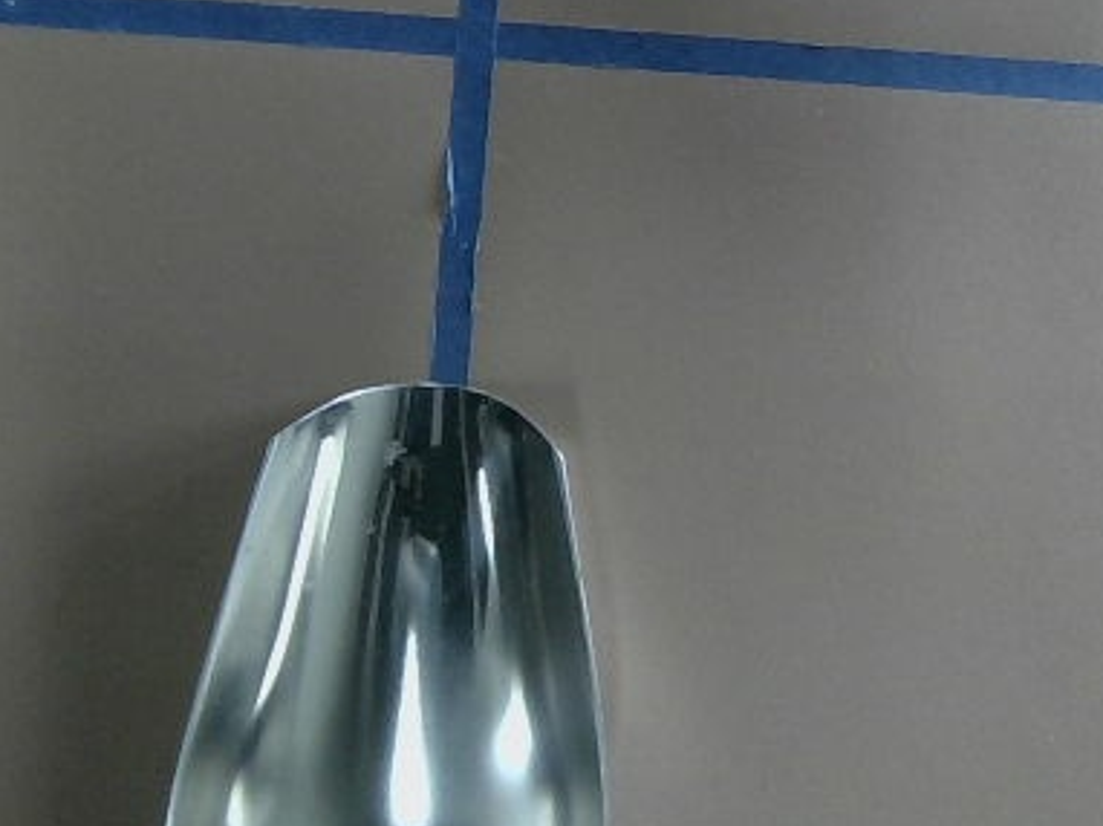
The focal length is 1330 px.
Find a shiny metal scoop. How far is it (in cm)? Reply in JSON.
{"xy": [391, 743], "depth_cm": 31.2}
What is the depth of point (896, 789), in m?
0.343
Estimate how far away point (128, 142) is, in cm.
34.3
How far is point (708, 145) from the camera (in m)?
0.348
